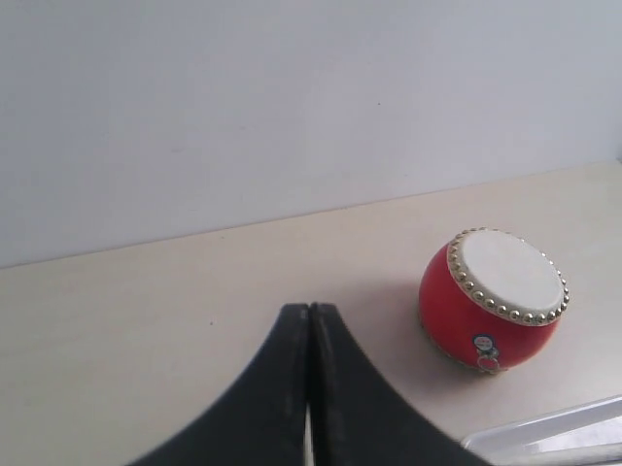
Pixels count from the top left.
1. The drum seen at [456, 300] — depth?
47.4 centimetres
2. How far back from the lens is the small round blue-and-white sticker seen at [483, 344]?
46.7 centimetres
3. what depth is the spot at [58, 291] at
48.6 centimetres
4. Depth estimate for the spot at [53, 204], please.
46.7 centimetres
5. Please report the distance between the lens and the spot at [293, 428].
6.7 centimetres
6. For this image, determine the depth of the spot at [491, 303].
45.4 centimetres
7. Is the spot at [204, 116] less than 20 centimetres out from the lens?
no
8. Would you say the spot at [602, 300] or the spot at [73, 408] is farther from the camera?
the spot at [602, 300]
